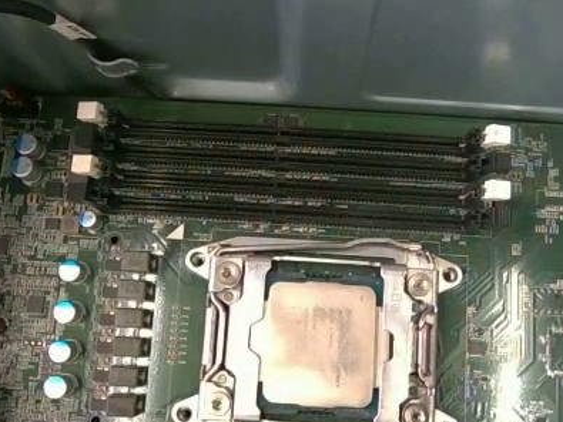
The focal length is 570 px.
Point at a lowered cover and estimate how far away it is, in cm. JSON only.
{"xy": [422, 337], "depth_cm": 20.1}
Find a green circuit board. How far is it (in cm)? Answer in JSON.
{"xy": [559, 337], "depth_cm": 20.8}
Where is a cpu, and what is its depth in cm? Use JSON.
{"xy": [317, 342], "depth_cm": 19.9}
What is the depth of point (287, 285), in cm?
20.2
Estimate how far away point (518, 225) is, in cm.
21.4
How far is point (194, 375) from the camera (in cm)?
20.4
